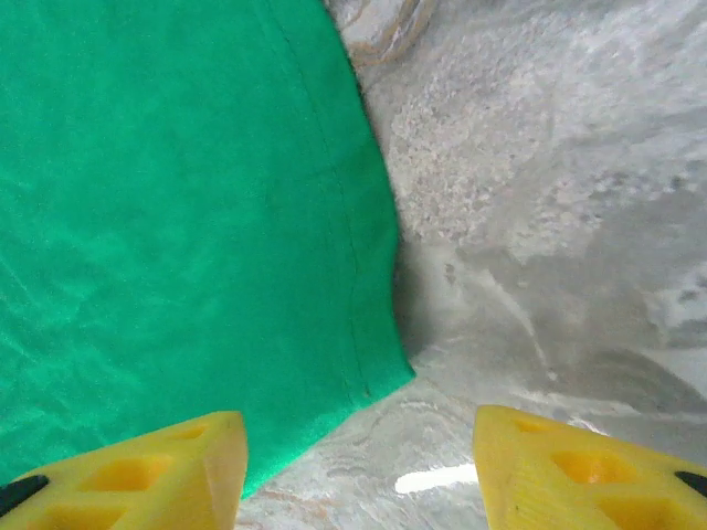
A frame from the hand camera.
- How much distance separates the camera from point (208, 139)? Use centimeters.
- 14.4 centimeters or so.
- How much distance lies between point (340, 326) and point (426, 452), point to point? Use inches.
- Close to 1.7 inches.
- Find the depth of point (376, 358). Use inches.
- The depth is 4.8 inches.
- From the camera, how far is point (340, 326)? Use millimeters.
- Its depth is about 127 millimeters.
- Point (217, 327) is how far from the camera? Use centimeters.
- That's 15.6 centimeters.
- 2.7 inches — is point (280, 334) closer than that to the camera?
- No
